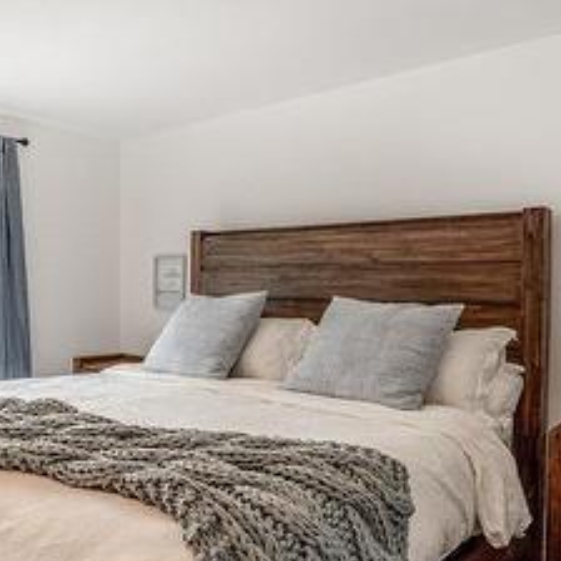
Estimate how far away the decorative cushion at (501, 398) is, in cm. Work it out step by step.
Edges: (518, 364), (502, 439)
Real size: about 29.4 cm
Apparent size = sqrt((518 - 502)^2 + (439 - 364)^2) = 77 px
Focal length: about 610 px
Depth = focal length * real size / apparent size = 610 * 29.4 / 77 = 232.9 cm
